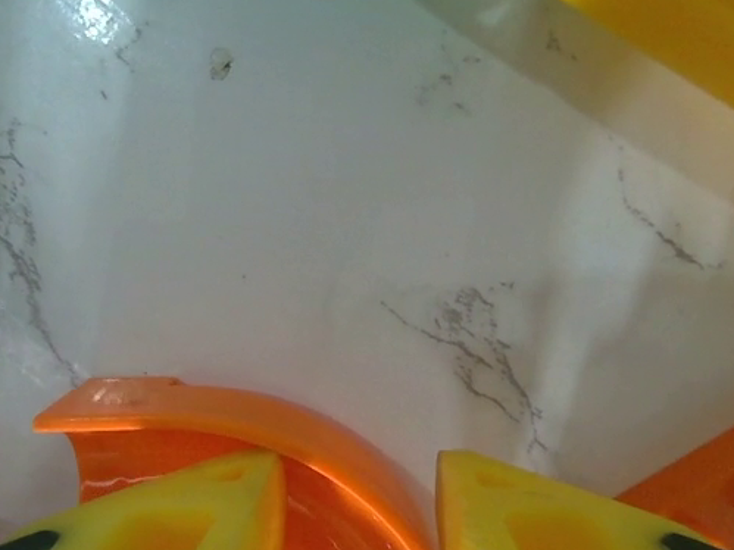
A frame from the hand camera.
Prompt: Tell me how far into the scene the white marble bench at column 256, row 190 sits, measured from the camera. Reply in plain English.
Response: The z-distance from the camera to the white marble bench at column 256, row 190 is 9.8 cm.

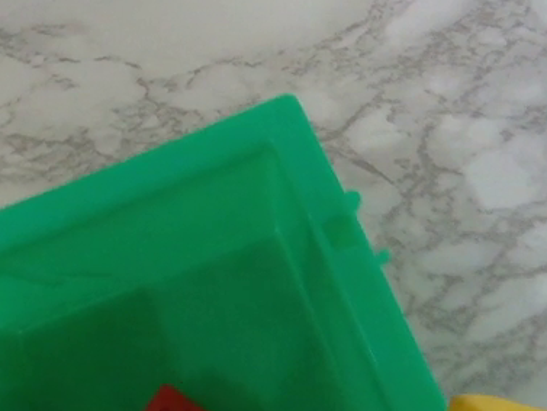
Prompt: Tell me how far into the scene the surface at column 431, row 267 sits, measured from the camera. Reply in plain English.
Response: The z-distance from the camera to the surface at column 431, row 267 is 19.9 cm.

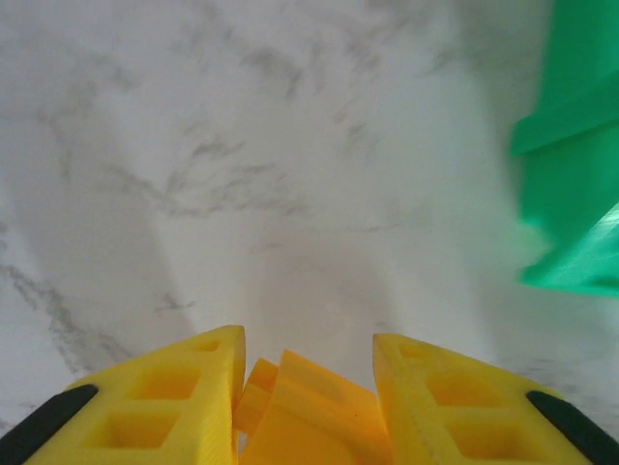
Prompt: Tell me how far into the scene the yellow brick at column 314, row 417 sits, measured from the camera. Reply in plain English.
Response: The z-distance from the camera to the yellow brick at column 314, row 417 is 8.5 cm.

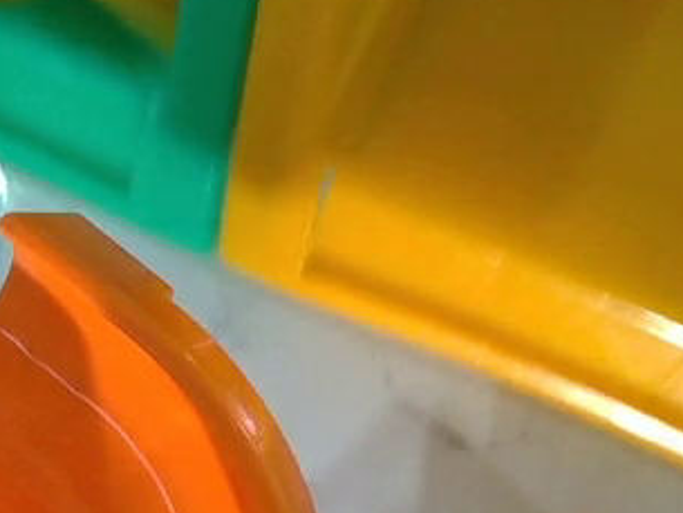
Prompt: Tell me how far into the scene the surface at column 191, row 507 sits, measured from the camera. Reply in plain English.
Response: The z-distance from the camera to the surface at column 191, row 507 is 9.9 cm.

